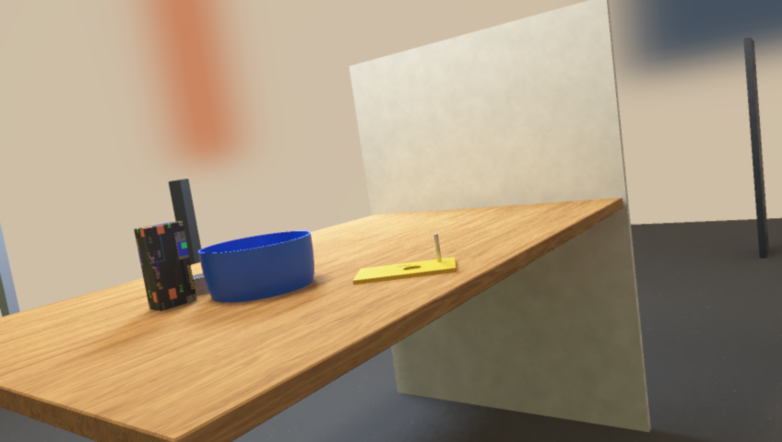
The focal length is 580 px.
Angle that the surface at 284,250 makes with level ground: 89°
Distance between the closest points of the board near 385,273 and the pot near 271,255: 8.3 cm
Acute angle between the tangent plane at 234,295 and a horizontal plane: 78°
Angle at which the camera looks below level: 6°
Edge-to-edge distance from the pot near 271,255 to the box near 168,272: 1.8 cm
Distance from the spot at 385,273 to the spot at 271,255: 19.7 cm
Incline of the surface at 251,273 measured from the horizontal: 86°
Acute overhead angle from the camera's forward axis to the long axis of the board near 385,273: 84°
